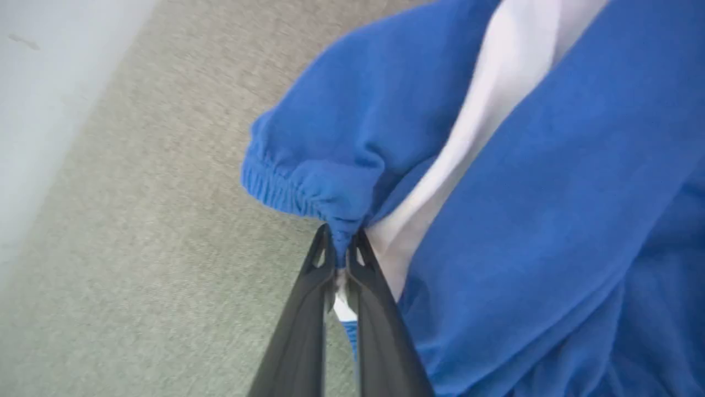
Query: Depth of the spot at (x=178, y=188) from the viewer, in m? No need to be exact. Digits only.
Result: 0.15
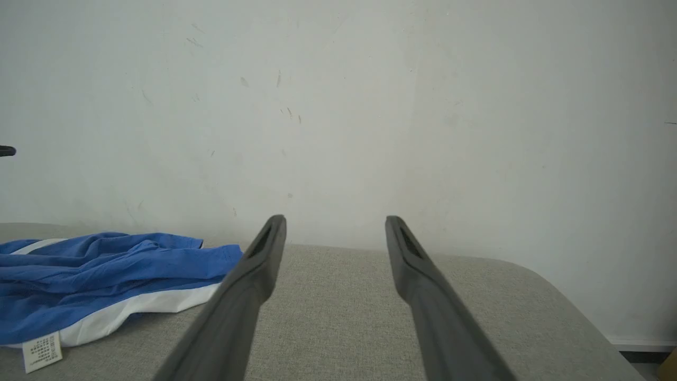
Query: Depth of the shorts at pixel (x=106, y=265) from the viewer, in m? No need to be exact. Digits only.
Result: 0.28
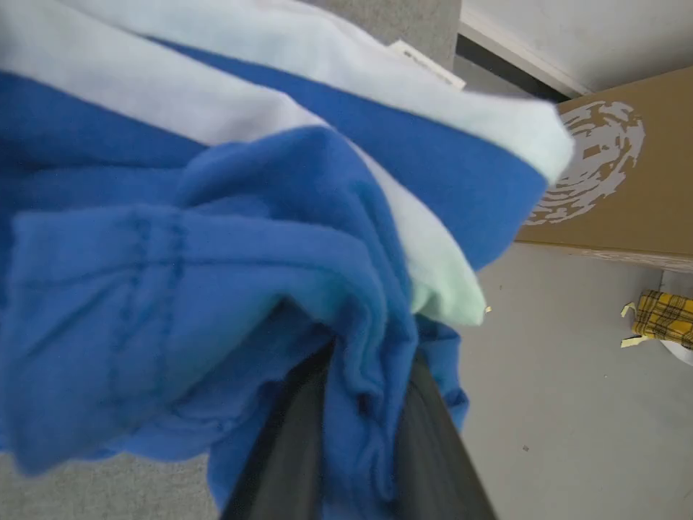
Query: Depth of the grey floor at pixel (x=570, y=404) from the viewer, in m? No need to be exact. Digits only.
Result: 0.75
